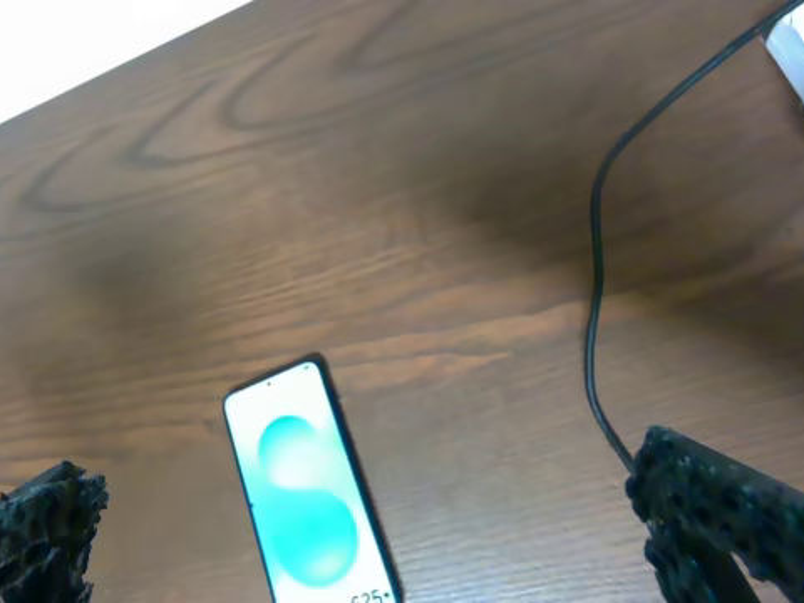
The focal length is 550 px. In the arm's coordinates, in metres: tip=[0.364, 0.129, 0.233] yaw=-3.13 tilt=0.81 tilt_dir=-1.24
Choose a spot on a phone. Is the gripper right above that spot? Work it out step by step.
Phone: pixel (325, 558)
Going straight down, the gripper lands at: (473, 489)
Gap right in the picture: about -0.087 m
Gap up in the picture: about -0.039 m
Picture right, in the arm's axes = (cos(yaw), sin(yaw)) = (cos(-3.13), sin(-3.13)) = (-1.000, -0.012)
Picture up, in the arm's axes = (-sin(yaw), cos(yaw)) = (0.012, -1.000)
Move = gap right * picture right + gap up * picture up = -0.087 * (-1.000, -0.012) + (-0.039) * (0.012, -1.000) = (0.087, 0.040) m
New position = tip + move = (0.364, 0.129) + (0.087, 0.040) = (0.451, 0.169) m
Distance to move = sqrt(0.087^2 + 0.040^2) = 0.096 m
Lined up (within 0.02 m)? 0.096 >= 0.02, so no
